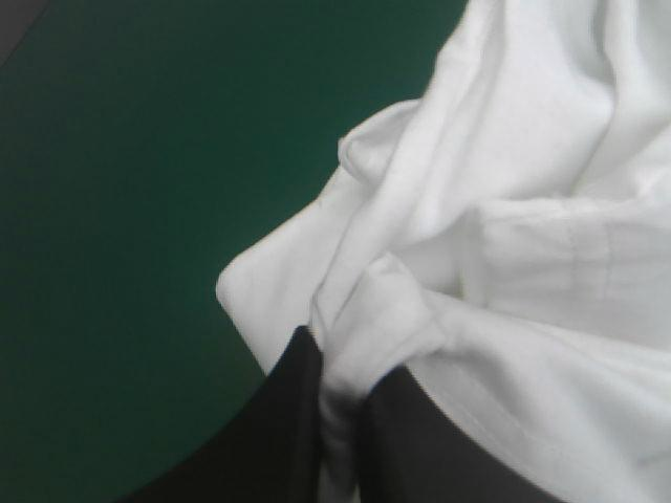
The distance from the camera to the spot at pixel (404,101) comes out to 27.1 centimetres.
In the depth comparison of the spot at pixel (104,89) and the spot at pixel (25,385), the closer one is the spot at pixel (25,385).
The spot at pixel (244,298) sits 24.4 centimetres from the camera.
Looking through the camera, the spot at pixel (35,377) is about 32.5 centimetres away.
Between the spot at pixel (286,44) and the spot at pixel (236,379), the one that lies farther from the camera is the spot at pixel (286,44).
